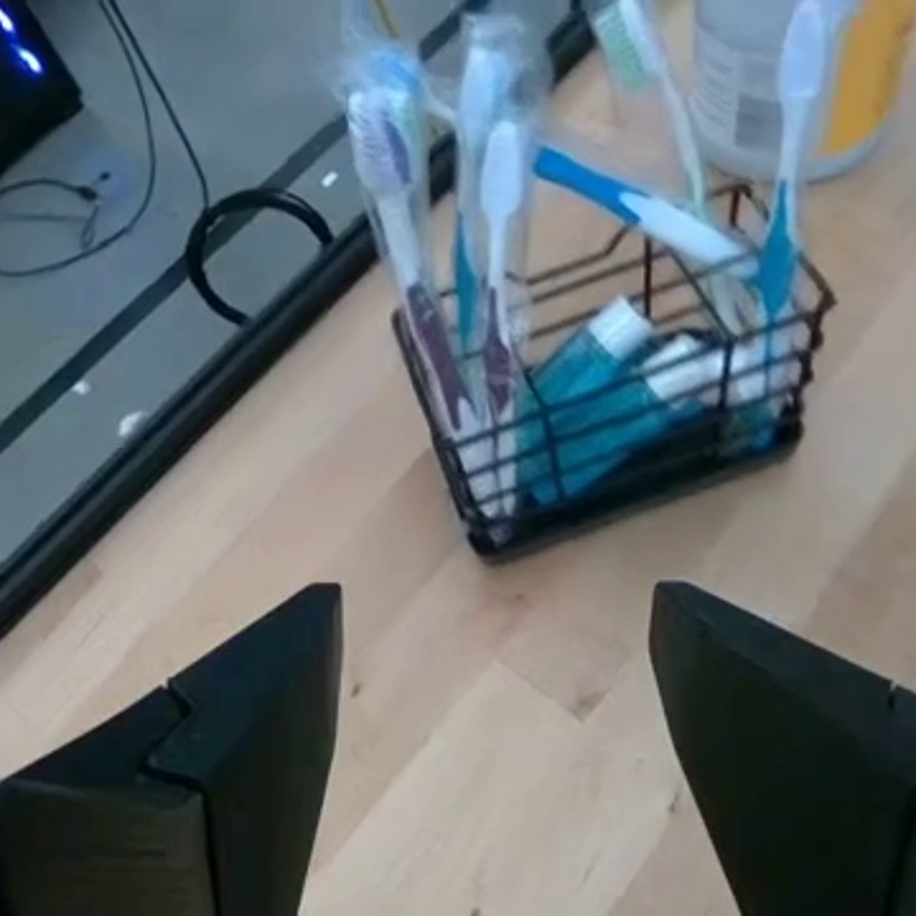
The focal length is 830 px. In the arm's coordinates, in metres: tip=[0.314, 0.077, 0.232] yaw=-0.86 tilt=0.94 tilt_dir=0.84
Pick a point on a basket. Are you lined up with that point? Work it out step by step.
Basket: pixel (627, 433)
Spot straight below the gripper: (561, 859)
Error right in the picture ≈ 0.044 m
Error up in the picture ≈ 0.154 m
Picture right, in the arm's axes = (cos(yaw), sin(yaw)) = (cos(-0.86), sin(-0.86)) = (0.652, -0.758)
Picture up, in the arm's axes = (-sin(yaw), cos(yaw)) = (0.758, 0.652)
Move = error right · picture right + error up · picture up = 0.044 · (0.652, -0.758) + 0.154 · (0.758, 0.652) = (0.145, 0.067) m
Goal = tip + move = (0.314, 0.077) + (0.145, 0.067) = (0.459, 0.144) m
Length of the move = √(0.145² + 0.067²) = 0.160 m
Lined up (within 0.02 m)? 0.160 ≥ 0.02, so no
